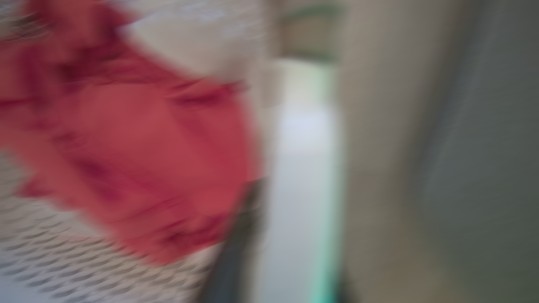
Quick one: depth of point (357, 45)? 34.0cm.
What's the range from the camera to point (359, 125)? 36.5cm.
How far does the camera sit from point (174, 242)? 18.9cm.
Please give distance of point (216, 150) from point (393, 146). 32.7cm.
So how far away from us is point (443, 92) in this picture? 32.9cm.
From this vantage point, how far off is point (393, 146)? 36.2cm.
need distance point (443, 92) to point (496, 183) 22.5cm.
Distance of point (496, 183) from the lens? 16.5cm.
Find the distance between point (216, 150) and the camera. 16.0cm.
